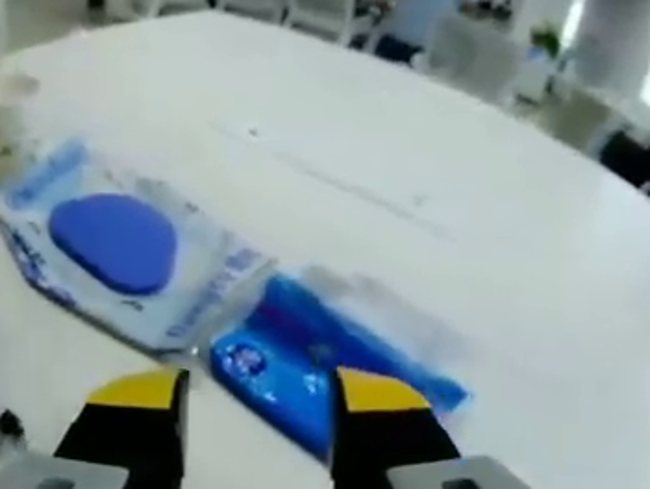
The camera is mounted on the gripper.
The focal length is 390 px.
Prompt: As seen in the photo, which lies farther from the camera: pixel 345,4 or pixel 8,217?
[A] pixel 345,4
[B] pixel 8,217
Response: [A]

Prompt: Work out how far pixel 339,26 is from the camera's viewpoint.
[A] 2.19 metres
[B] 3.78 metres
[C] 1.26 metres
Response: [A]

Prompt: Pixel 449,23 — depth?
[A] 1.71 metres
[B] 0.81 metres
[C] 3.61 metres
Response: [A]

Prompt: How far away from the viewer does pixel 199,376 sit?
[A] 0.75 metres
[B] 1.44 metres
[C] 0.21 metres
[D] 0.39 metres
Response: [C]

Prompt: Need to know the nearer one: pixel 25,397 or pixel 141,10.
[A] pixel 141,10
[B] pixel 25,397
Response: [B]

